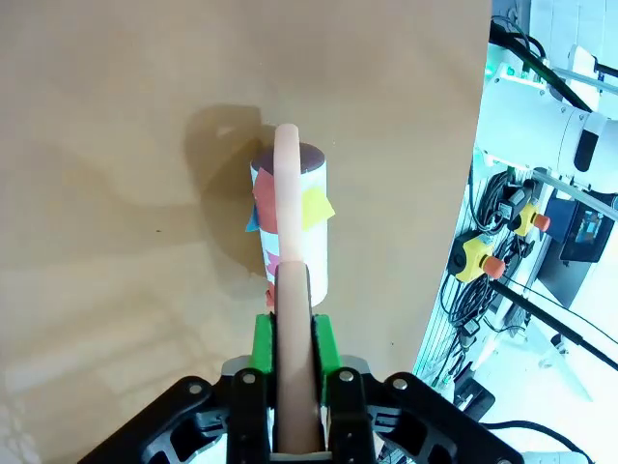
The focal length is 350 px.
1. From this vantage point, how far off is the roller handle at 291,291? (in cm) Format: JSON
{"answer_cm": 14.3}
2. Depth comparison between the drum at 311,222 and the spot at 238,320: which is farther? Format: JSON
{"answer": "spot at 238,320"}
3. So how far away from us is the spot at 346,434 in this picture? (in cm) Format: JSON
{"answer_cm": 7.9}
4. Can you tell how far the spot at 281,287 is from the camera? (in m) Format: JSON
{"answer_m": 0.146}
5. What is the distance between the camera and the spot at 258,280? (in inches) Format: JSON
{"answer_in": 9.9}
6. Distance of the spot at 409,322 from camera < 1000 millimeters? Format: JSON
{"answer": true}
